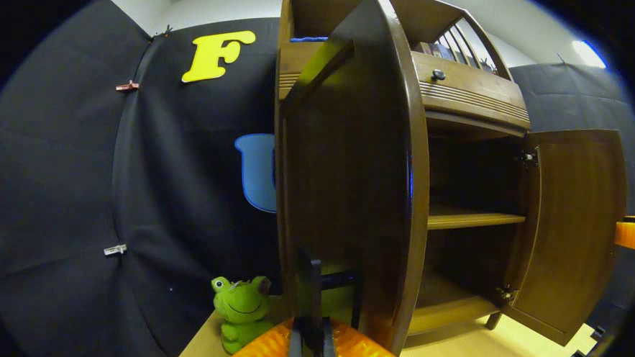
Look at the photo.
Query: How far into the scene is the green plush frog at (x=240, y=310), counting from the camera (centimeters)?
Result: I'd estimate 42.4 centimeters.
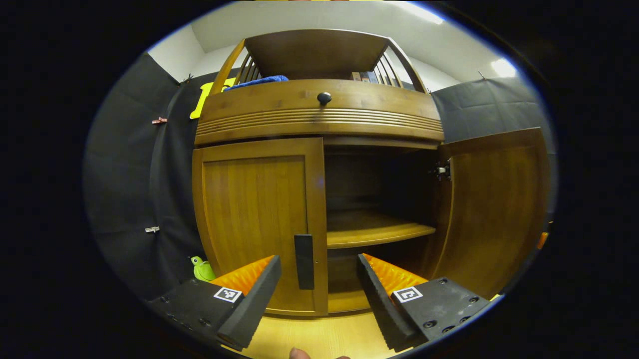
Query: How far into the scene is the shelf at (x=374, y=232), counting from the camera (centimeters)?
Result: I'd estimate 32.2 centimeters.
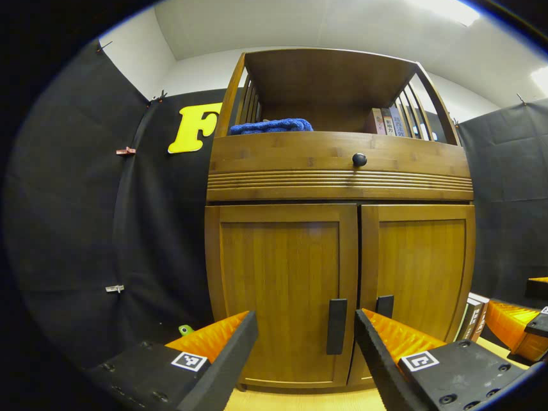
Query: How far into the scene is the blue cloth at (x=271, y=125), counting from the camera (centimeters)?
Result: I'd estimate 44.1 centimeters.
